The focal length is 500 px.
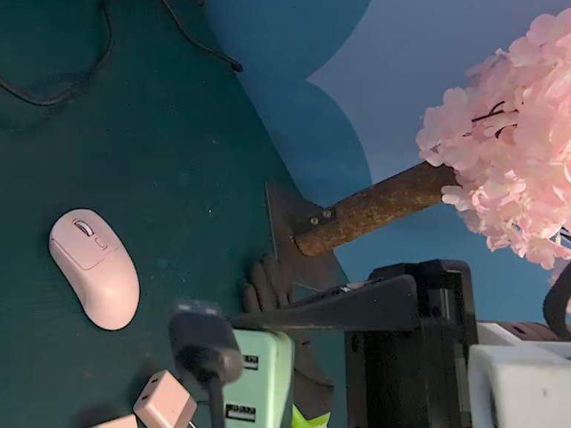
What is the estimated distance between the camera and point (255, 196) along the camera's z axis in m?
0.697

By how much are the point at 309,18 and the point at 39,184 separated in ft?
1.586

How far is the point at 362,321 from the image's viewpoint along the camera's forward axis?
22.3 centimetres

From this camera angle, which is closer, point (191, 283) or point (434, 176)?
point (191, 283)

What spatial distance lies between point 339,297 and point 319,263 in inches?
21.06

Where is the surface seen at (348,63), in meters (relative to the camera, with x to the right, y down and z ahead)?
(0.089, -0.212, 0.756)

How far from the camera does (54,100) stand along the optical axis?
47.5 centimetres

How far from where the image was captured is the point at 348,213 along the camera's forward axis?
68.0 centimetres

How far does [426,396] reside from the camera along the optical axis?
0.217 meters

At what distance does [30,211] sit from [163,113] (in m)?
0.229

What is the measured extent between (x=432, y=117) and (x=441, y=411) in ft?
1.237

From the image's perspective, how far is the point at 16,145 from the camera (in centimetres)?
43.1

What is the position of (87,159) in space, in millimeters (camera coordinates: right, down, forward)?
(-207, -52, 490)

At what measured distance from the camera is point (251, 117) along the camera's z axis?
0.759 m

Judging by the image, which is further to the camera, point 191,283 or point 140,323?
point 191,283

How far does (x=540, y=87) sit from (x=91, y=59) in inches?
17.51

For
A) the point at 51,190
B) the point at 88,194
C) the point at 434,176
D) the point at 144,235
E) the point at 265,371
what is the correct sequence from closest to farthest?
1. the point at 265,371
2. the point at 51,190
3. the point at 88,194
4. the point at 144,235
5. the point at 434,176

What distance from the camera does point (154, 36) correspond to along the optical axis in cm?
64.6

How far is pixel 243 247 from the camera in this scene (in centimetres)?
64.1

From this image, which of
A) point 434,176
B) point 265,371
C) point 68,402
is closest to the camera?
point 265,371

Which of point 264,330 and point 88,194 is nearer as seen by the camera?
point 264,330

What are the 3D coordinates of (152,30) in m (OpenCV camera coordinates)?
(-0.185, -0.234, 0.644)

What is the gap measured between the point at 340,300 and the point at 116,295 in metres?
0.271
